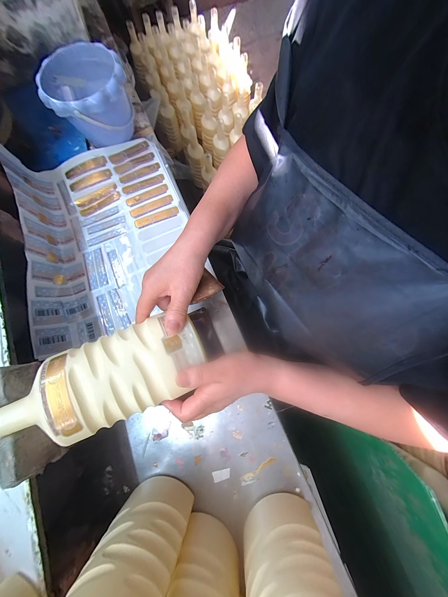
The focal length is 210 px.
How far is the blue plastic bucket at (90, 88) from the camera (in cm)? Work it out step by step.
Edges: (95, 43), (95, 148)
Actual size: about 20.9 cm
Size in pixels = 148 - 43 = 105 px
Depth = focal length * actual size / size in pixels = 210 * 20.9 / 105 = 41.8 cm
